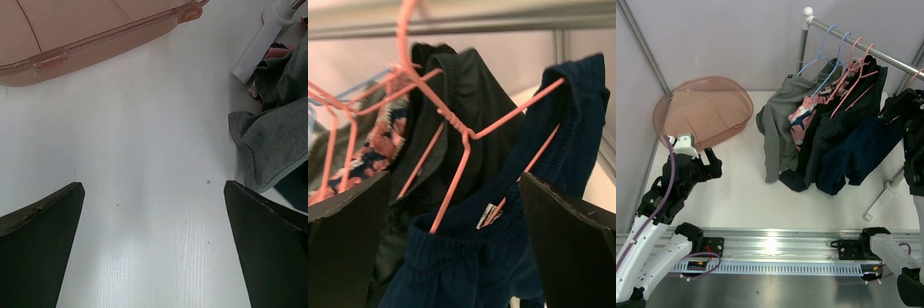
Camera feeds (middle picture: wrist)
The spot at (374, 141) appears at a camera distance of 13.7in.
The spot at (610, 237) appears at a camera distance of 2.9in.
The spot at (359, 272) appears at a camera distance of 4.0in.
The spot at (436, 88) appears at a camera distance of 12.7in.
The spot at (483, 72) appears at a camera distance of 13.9in.
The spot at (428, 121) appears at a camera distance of 13.7in.
